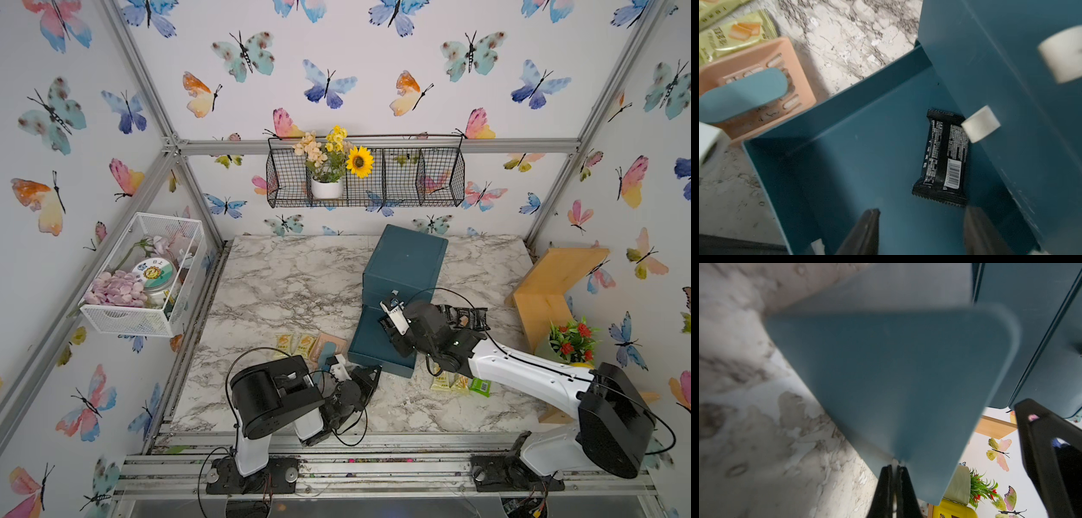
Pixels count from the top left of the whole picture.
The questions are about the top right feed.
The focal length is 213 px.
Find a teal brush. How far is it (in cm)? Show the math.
Location: (742, 94)
Edges: (726, 84), (738, 116)
Size in pixels = sqrt((738 - 726)**2 + (116 - 84)**2) = 34 px
Physical size ~ 3.3 cm
Distance = focal length * physical size / size in pixels = 213 * 3.3 / 34 = 20.7 cm
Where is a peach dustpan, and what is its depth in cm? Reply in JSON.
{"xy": [742, 63], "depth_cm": 23.0}
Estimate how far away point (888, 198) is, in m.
0.214
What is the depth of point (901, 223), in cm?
20.8
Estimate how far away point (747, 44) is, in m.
0.232
